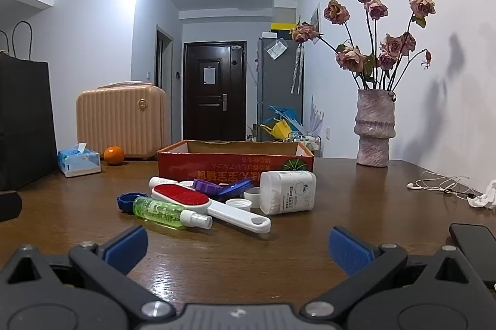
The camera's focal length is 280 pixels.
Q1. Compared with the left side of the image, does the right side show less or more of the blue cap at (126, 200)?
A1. Less.

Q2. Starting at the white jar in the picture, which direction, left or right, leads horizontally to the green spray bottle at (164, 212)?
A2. Left.

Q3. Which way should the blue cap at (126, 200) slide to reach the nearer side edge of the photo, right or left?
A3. Left.

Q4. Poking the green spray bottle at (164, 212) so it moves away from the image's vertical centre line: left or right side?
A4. Right.

